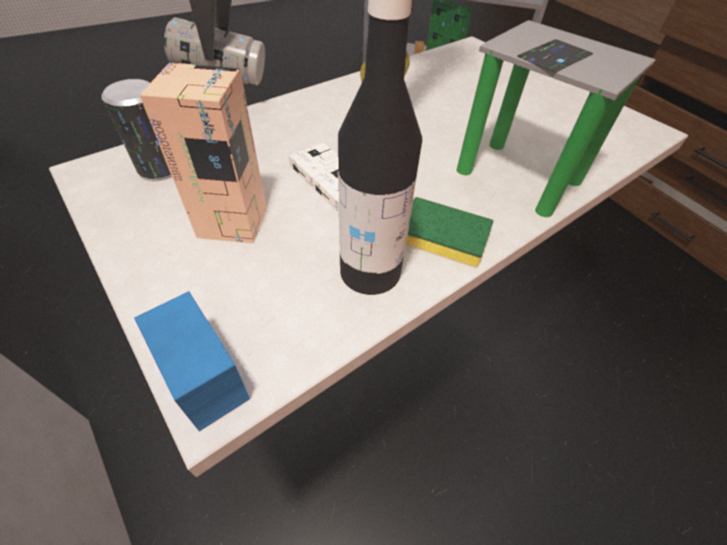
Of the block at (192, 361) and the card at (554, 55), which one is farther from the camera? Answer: The card, I'd say.
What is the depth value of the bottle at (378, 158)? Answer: Close to 13.4 in.
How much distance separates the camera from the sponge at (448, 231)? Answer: The sponge at (448, 231) sits about 20.5 in away.
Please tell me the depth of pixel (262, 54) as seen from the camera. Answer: 27.7 in, roughly.
